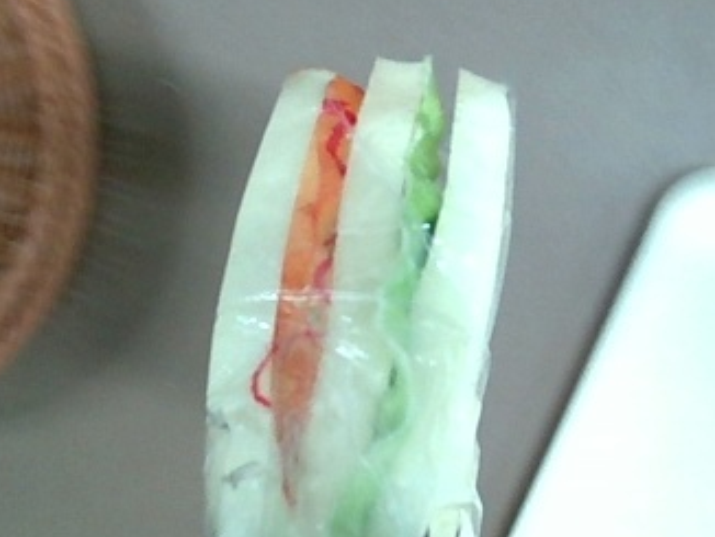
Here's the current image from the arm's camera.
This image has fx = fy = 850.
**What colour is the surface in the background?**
The surface in the background is grey.

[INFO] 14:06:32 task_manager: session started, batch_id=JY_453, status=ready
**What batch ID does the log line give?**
The batch ID in the log line is JY_453.

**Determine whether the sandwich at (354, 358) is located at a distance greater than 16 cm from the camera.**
No

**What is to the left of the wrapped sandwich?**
A brown woven basket

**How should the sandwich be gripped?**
Gently, without squashing it

